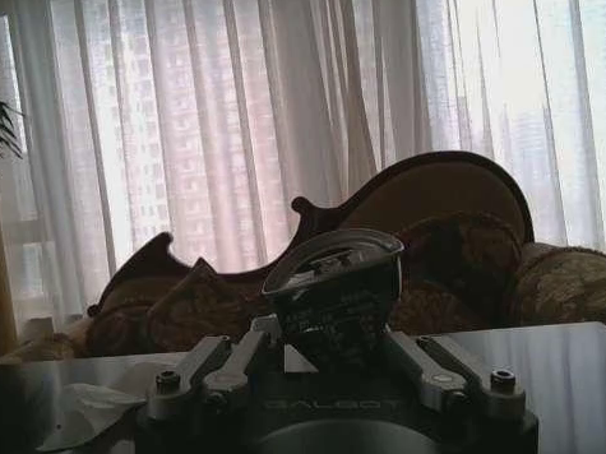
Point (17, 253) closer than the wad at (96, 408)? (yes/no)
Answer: No.
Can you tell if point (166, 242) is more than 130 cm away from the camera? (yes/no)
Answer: Yes.
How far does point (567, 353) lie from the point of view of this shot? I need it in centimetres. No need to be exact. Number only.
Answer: 49
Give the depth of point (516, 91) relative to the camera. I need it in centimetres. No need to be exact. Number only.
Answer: 232
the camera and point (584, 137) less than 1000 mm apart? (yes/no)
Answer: No.
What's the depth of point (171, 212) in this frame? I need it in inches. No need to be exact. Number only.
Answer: 100
